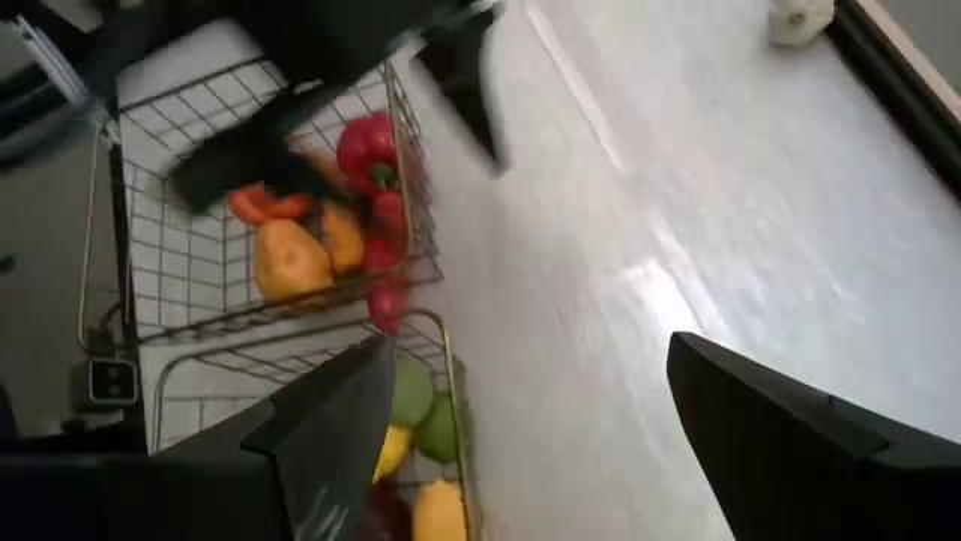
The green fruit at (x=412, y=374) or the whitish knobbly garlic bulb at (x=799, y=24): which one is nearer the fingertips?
The green fruit.
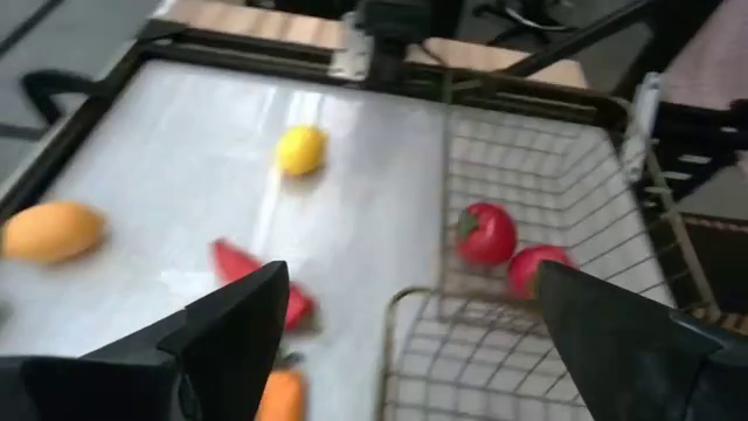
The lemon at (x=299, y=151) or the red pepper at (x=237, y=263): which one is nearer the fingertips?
The red pepper.
